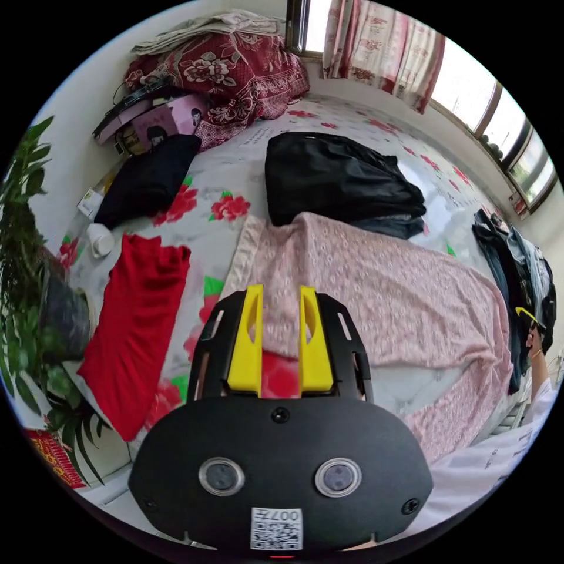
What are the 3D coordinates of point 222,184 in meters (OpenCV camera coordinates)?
(-0.146, -0.246, 0.337)

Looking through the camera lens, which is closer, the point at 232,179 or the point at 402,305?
the point at 402,305

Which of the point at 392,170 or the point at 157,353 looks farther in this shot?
the point at 392,170

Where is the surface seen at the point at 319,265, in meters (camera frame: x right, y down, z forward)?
(0.063, -0.037, 0.281)

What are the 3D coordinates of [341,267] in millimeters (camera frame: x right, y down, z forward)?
(104, -36, 283)

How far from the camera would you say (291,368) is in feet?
0.745

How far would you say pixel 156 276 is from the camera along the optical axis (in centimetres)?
22.4

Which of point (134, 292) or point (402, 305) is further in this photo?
point (402, 305)

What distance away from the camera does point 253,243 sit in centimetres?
28.7

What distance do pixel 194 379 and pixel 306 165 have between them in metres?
0.352

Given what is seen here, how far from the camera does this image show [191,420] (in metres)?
0.040

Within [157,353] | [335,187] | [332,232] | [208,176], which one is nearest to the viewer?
[157,353]

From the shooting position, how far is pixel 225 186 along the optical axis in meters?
0.334

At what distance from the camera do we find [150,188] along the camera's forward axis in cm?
23.8

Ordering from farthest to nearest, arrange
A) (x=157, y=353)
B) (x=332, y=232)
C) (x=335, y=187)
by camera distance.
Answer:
(x=332, y=232)
(x=335, y=187)
(x=157, y=353)

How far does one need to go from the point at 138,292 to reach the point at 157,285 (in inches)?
1.91

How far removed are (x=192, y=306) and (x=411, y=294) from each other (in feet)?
1.342

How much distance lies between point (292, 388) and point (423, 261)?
391mm

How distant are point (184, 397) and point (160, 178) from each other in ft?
1.381

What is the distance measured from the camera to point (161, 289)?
225 mm

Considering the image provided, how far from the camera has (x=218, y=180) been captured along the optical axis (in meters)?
0.343

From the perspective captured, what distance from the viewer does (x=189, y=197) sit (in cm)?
32.1

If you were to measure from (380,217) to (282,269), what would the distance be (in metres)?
0.225
